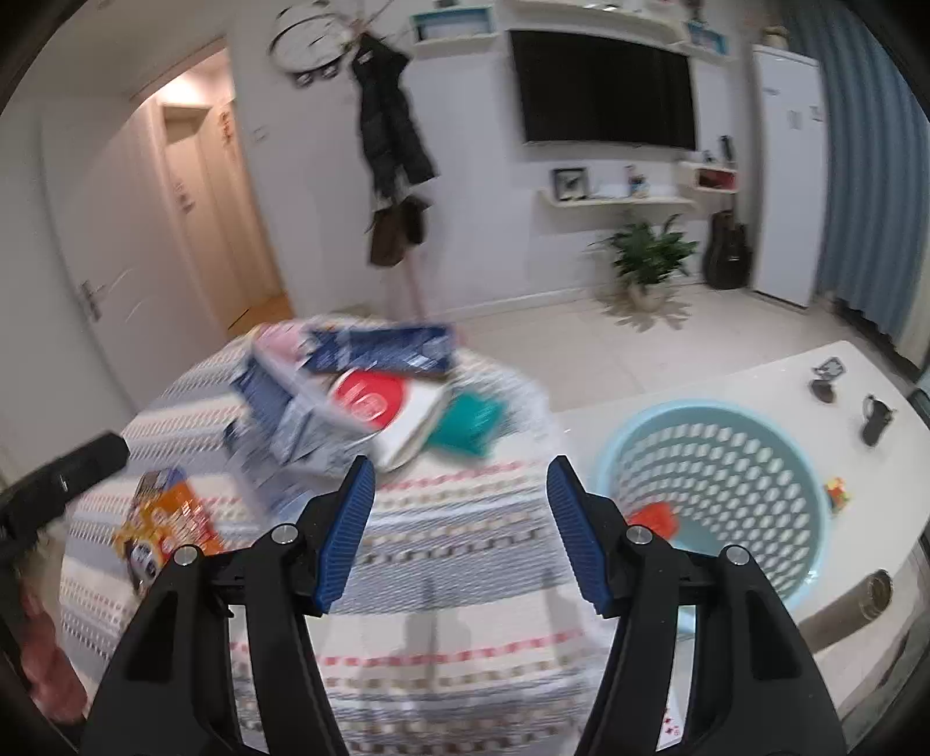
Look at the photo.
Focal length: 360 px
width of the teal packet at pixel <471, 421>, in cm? About 4.1 cm, judging by the image.
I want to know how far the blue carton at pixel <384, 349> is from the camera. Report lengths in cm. Roughly 28.2 cm.
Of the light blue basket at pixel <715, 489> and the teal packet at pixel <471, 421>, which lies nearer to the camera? The nearer one is the teal packet.
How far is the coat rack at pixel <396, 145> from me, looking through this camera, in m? Somewhere near 1.075 m.
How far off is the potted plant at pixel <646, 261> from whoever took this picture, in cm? Looks like 151.7 cm.
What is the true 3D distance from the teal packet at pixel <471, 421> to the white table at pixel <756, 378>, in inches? Around 34.0 in, point to point.
